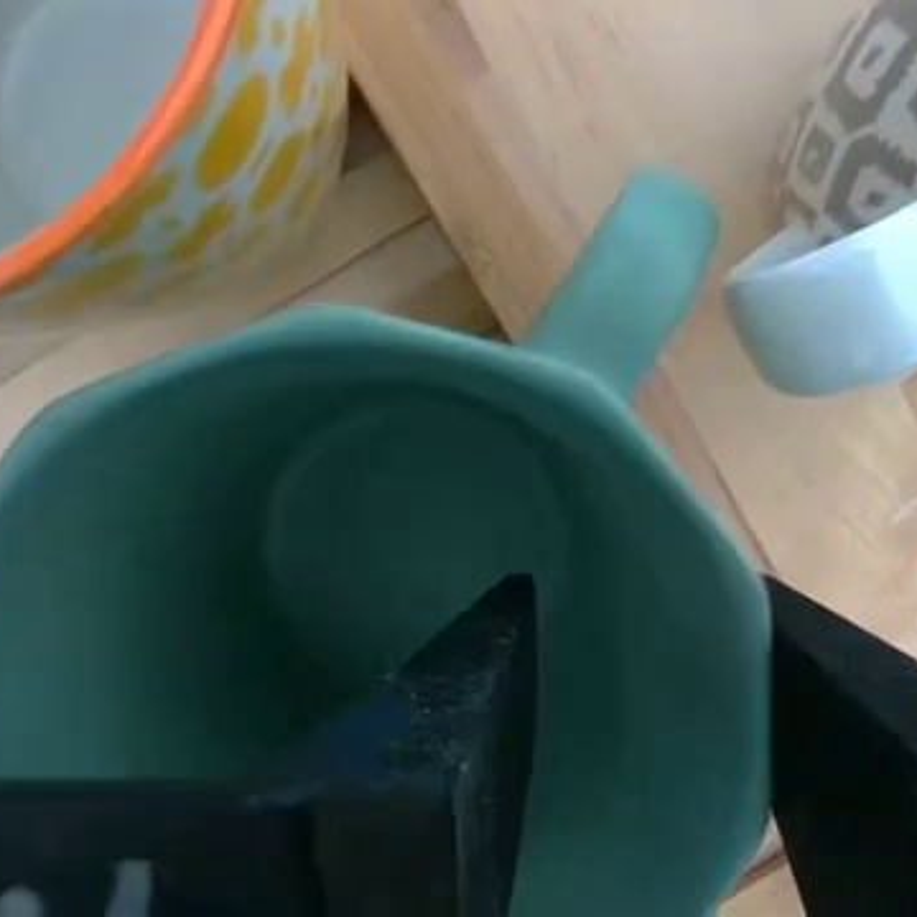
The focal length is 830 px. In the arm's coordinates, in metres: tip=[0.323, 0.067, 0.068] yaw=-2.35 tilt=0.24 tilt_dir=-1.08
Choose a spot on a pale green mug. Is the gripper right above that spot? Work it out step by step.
Pale green mug: pixel (291, 533)
Where the gripper would land: (590, 500)
Error right in the picture ≈ -0.061 m
Error up in the picture ≈ -0.002 m
Picture right, in the arm's axes = (cos(yaw), sin(yaw)) = (cos(-2.35), sin(-2.35)) = (-0.703, -0.711)
Picture up, in the arm's axes = (-sin(yaw), cos(yaw)) = (0.711, -0.703)
Move = error right · picture right + error up · picture up = -0.061 · (-0.703, -0.711) + (-0.002) · (0.711, -0.703) = (0.041, 0.045) m
Goal = tip + move = (0.323, 0.067) + (0.041, 0.045) = (0.364, 0.112) m
Distance to move = √(0.041² + 0.045²) = 0.061 m
Lined up (within 0.02 m)? 0.061 ≥ 0.02, so no
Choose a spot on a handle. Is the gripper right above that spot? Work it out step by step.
Handle: pixel (612, 268)
Where the gripper would land: (590, 500)
Error right in the picture ≈ -0.005 m (measured parallel to the ground, though from here the point appears right of the landing spot)
Error up in the picture ≈ 0.042 m
Picture right, in the arm's axes = (cos(yaw), sin(yaw)) = (cos(-2.35), sin(-2.35)) = (-0.703, -0.711)
Picture up, in the arm's axes = (-sin(yaw), cos(yaw)) = (0.711, -0.703)
Move = error right · picture right + error up · picture up = -0.005 · (-0.703, -0.711) + 0.042 · (0.711, -0.703) = (0.033, -0.026) m
Goal = tip + move = (0.323, 0.067) + (0.033, -0.026) = (0.356, 0.041) m
Distance to move = √(0.033² + (-0.026)²) = 0.042 m
Lined up (within 0.02 m)? 0.042 ≥ 0.02, so no
